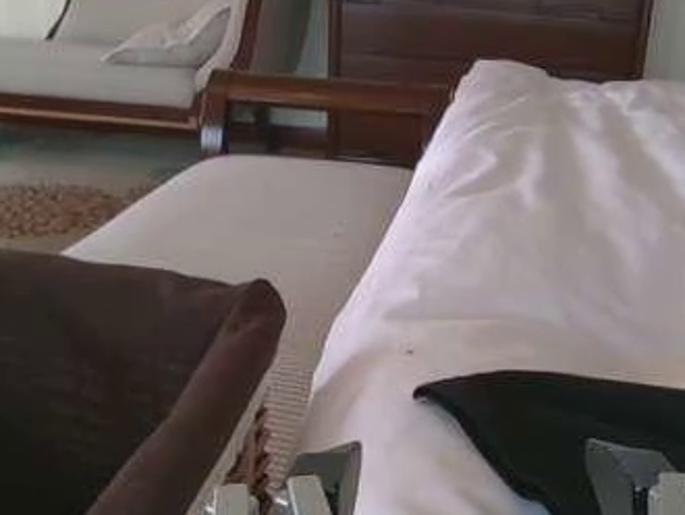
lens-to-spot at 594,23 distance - 2.80 metres
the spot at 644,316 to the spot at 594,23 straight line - 2.56 metres
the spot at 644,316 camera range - 0.49 metres
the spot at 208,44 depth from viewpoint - 2.88 metres
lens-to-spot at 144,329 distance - 0.41 metres
